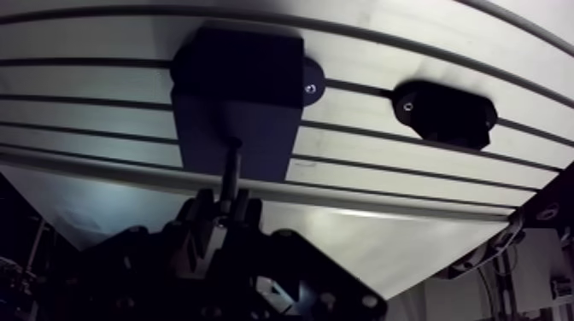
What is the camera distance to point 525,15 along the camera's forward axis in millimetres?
167

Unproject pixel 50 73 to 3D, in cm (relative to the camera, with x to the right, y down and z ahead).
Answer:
(-21.7, -8.9, 23.9)

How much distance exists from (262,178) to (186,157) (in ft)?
0.180

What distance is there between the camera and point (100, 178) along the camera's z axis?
1.208ft

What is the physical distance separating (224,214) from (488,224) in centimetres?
41.7

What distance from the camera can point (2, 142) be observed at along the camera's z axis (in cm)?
33.0

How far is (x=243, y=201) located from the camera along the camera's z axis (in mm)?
161

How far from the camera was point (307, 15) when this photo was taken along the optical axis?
197mm

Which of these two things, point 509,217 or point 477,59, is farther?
point 509,217

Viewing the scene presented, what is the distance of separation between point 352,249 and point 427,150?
0.243 meters

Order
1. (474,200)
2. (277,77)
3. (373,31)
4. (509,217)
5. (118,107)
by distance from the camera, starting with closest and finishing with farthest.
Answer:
1. (277,77)
2. (373,31)
3. (118,107)
4. (474,200)
5. (509,217)

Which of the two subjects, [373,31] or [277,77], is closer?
[277,77]

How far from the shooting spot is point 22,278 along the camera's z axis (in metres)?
2.882

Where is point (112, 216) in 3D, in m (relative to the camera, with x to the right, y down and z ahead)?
(-0.267, 0.074, 0.458)

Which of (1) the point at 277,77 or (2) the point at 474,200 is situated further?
(2) the point at 474,200

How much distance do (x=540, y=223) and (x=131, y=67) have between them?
3599mm

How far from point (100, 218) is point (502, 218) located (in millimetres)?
638

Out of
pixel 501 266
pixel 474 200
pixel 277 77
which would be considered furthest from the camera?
pixel 501 266

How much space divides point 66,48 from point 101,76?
0.140 feet

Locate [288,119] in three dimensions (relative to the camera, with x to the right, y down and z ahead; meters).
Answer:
(0.003, -0.028, 0.183)

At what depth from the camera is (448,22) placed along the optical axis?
187mm

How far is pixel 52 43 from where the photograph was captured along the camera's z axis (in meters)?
0.211

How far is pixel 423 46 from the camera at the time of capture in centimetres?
21.4
